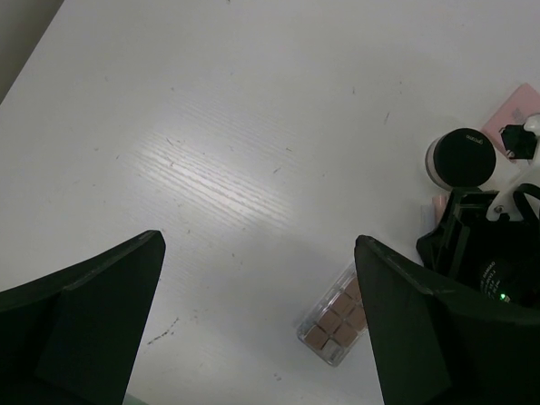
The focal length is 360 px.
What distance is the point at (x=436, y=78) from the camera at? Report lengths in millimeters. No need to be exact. 389
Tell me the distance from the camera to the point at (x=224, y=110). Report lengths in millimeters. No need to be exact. 378
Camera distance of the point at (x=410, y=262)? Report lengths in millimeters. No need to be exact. 109
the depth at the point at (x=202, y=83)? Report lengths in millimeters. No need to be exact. 380
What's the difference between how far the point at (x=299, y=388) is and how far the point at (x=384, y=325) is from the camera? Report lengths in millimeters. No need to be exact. 249
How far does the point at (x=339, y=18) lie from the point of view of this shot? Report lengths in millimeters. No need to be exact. 390
